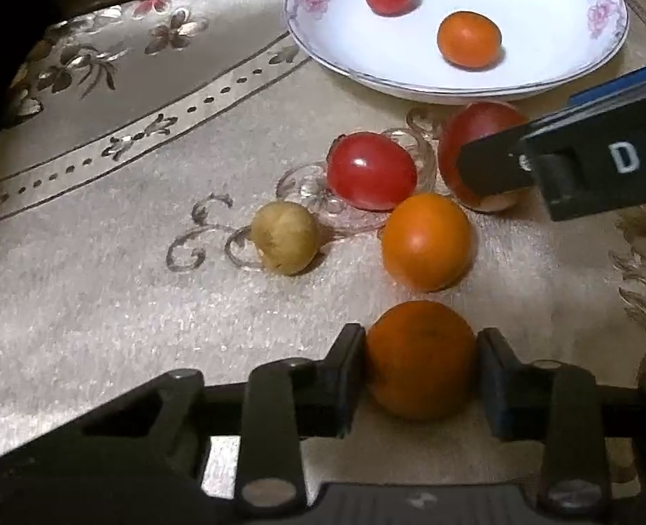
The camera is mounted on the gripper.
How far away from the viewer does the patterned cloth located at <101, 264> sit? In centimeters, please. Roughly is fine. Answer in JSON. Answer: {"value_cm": 21}
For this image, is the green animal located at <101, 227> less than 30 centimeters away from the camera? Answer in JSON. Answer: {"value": null}
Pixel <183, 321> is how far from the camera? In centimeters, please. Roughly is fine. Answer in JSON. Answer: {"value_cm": 19}
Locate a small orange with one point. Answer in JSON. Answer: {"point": [469, 38]}
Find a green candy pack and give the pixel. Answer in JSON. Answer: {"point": null}
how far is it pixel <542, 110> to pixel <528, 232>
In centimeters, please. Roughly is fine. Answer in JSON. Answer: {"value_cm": 7}
